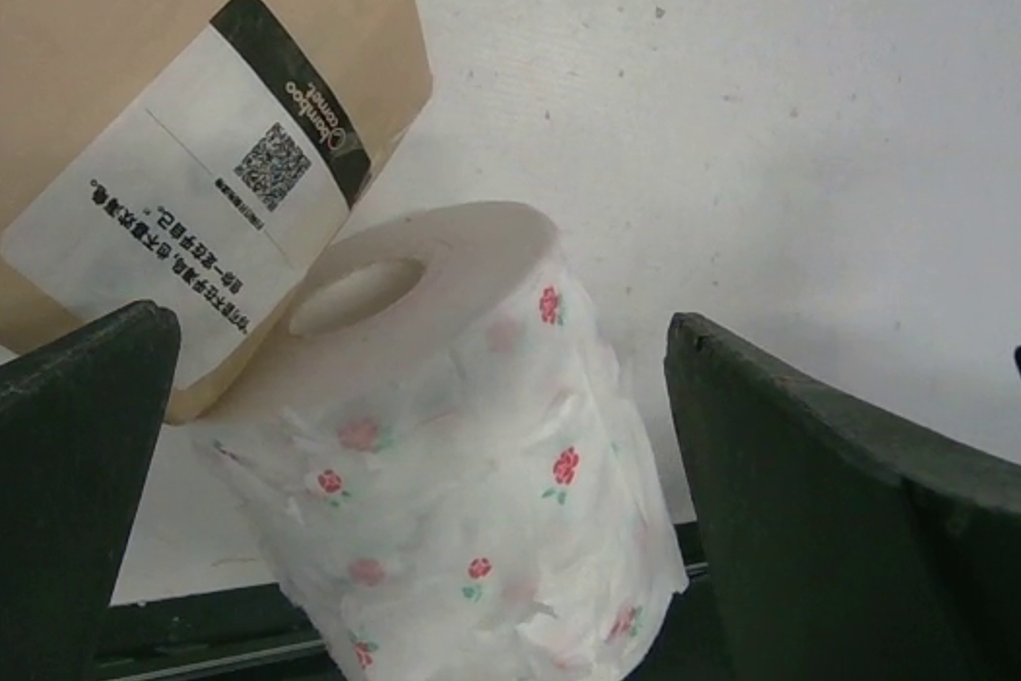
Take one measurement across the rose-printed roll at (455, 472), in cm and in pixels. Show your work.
Actual size ≈ 10.1 cm
Endpoints: (271, 563), (625, 390)
Size in the image = √((625 - 271)² + (563 - 390)²) = 394 px
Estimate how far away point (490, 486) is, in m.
0.199
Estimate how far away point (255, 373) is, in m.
0.210
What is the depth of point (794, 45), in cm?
38.5
